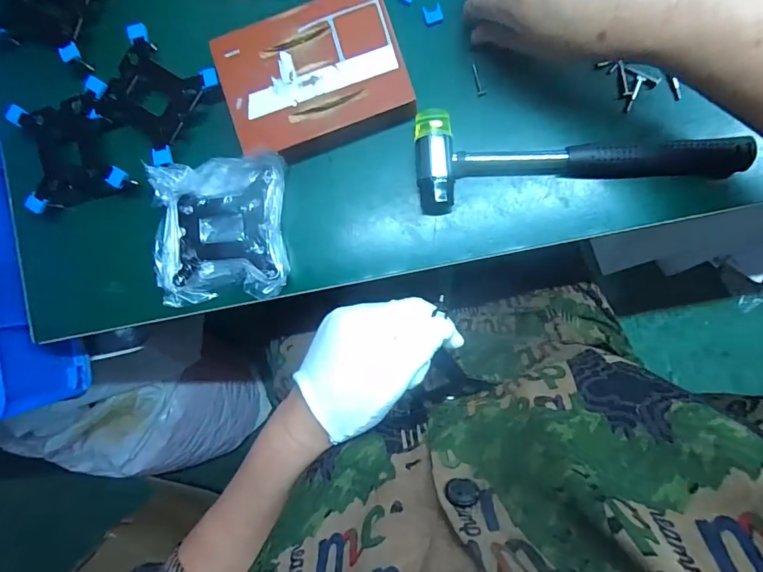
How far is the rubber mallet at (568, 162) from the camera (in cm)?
33.3
